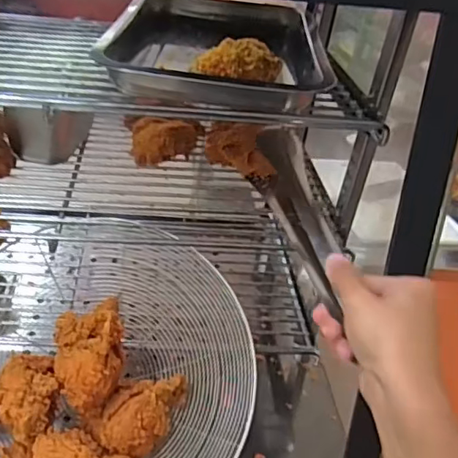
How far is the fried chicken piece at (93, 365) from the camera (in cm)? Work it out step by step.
Endpoints: (89, 309), (89, 417)
Physical size ≈ 9.4 cm
Size in pixels = 417 − 309 = 108 px
Focal length ≈ 550 px
Distance from the camera = focal length × physical size / size in pixels = 550 × 9.4 / 108 = 47.9 cm
